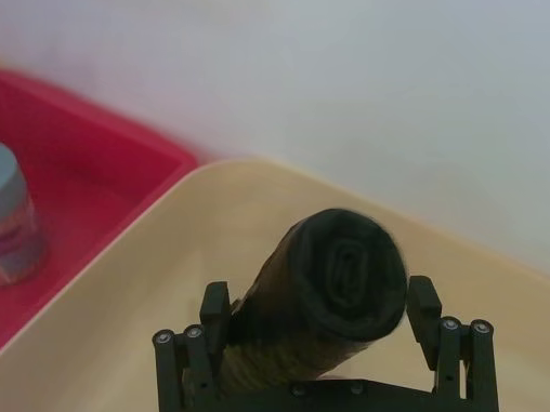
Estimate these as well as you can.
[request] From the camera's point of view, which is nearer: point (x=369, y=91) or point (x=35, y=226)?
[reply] point (x=369, y=91)
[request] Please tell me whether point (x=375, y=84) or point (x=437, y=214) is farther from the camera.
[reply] point (x=437, y=214)
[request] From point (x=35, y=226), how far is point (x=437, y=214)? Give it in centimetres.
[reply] 24.1
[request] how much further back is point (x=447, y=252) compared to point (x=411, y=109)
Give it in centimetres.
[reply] 3.6
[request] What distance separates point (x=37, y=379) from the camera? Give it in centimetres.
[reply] 19.9
